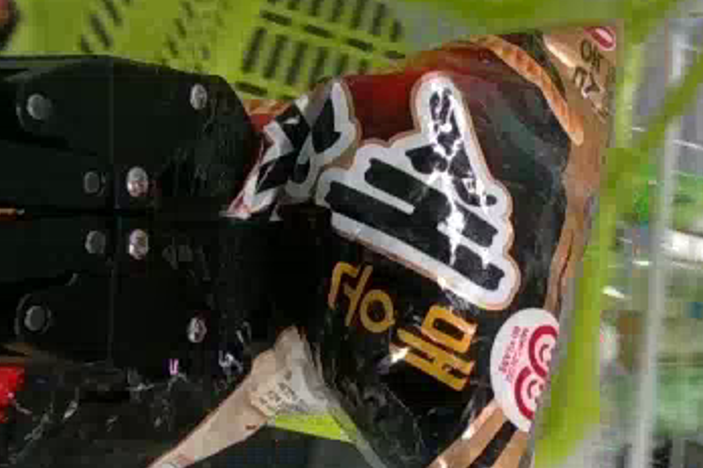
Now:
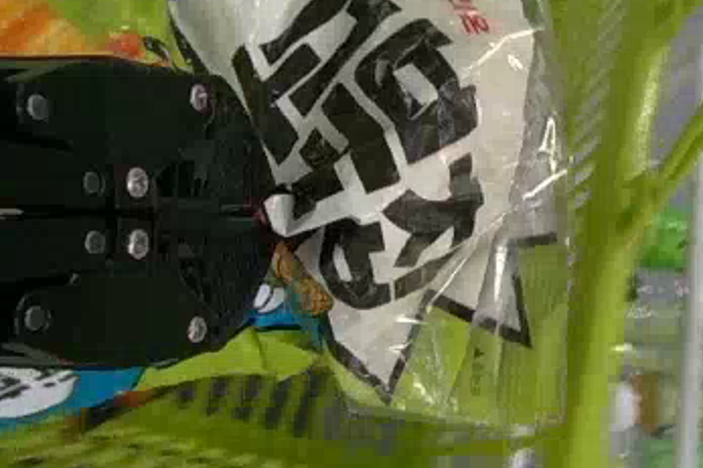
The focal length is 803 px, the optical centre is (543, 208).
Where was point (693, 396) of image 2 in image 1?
[654, 329]
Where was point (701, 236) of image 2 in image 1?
[665, 198]
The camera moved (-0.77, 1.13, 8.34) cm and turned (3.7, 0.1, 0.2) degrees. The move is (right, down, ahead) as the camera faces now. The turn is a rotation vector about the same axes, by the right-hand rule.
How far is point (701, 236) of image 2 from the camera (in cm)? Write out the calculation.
In image 1: (665, 198)
Lens distortion: small
Corrected for the turn = (665, 198) rotated by (-3.7, -0.1, -0.2) degrees = (664, 249)
Shift in x = 664 - 701 = -37 px
Pixels from centre = 664 - 543 = 121 px
Depth = (focal length × move right - pixels from centre × move ahead) / shift = (803 × (-0.77) - 121 × 8.34) / (-37) = (-618.31 - 1009.14) / (-37) = -1627.45 / (-37) = 44.0 cm
